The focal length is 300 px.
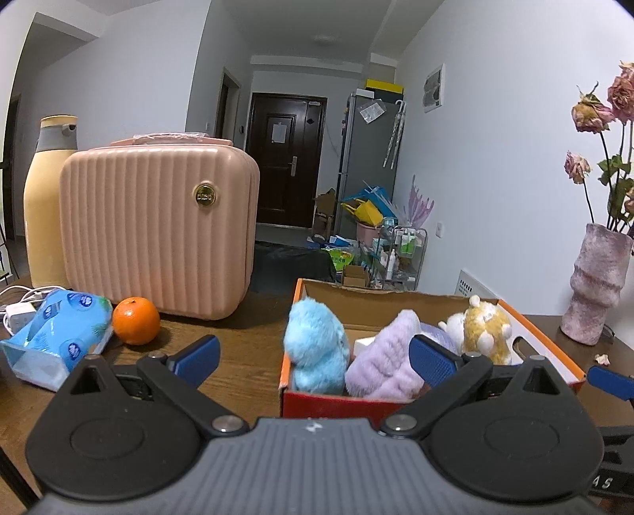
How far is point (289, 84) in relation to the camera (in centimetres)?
394.3

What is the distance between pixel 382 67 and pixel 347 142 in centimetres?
133.9

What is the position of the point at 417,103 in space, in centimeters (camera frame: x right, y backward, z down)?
(87.7, -216.5, -138.8)

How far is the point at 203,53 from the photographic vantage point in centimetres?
204.6

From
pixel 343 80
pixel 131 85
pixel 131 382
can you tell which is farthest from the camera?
pixel 343 80

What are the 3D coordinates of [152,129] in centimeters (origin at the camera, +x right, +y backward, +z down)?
(-144.3, -214.1, -119.8)

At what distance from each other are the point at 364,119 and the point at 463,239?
176.5 centimetres

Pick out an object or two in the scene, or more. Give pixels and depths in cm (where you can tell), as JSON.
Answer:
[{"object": "lilac fluffy cloth", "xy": [386, 367], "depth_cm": 20.6}, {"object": "blue plush toy", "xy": [315, 351], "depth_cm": 21.5}, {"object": "tissue pack", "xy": [56, 341]}, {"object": "pink case", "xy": [159, 230], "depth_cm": 32.7}, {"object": "desk", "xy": [246, 353], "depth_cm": 33.6}]

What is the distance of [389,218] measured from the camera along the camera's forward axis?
220.1cm

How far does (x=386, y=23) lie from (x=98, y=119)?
9.637ft

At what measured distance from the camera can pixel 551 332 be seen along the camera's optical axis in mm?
452

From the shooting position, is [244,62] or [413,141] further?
[244,62]

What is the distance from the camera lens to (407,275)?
6.589 ft

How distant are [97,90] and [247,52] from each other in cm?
219.4

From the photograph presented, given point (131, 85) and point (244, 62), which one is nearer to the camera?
point (131, 85)

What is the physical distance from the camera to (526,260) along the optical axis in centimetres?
89.7

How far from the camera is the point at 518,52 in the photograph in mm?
803

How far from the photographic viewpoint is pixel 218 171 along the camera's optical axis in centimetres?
31.1
